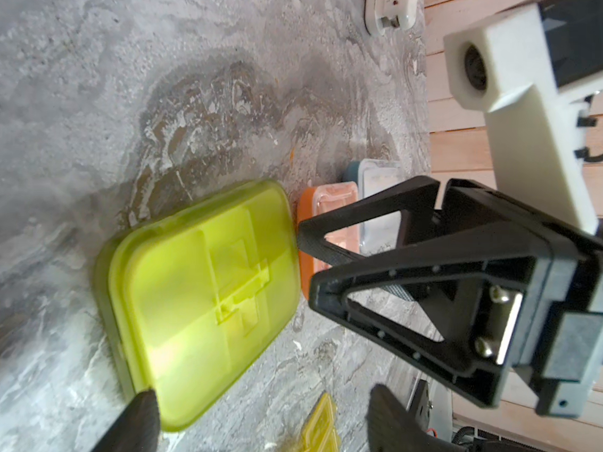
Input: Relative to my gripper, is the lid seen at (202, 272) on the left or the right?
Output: Left
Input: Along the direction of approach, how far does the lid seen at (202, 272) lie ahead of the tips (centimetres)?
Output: Roughly 4.3 centimetres
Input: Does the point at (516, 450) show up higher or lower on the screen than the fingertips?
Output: Lower
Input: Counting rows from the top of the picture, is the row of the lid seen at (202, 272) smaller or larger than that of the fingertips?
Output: Smaller
